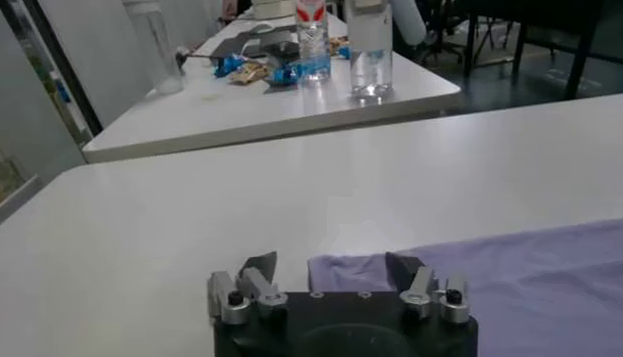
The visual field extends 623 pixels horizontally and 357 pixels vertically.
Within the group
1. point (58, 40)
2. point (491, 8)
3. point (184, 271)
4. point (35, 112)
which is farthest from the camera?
point (491, 8)

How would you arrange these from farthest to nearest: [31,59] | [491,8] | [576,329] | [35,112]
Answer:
1. [491,8]
2. [35,112]
3. [31,59]
4. [576,329]

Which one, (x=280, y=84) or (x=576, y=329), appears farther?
(x=280, y=84)

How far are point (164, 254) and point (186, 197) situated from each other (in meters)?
0.08

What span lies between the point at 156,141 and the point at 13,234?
211 millimetres

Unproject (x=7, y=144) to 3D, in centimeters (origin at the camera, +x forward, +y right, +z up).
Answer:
(52.5, -48.3, 5.4)

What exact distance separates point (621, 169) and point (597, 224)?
3.74 inches

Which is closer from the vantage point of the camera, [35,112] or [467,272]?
[467,272]

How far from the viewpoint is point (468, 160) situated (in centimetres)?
33.5

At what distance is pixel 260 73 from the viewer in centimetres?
71.5

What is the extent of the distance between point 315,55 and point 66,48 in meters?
1.63

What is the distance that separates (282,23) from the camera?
163.2 centimetres

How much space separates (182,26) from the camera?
328.8cm

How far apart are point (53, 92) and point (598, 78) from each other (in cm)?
337.0

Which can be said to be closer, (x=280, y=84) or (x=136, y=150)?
(x=136, y=150)

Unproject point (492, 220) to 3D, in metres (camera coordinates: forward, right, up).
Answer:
(0.258, 0.143, -0.033)

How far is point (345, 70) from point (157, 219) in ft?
1.68

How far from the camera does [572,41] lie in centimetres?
227.0

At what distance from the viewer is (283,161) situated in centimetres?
38.2

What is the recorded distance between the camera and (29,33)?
471 millimetres

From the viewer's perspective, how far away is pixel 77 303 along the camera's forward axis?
9.34 inches

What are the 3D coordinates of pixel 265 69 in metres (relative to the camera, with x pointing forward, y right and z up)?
(0.733, -0.101, 0.241)

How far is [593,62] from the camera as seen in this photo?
2.82m
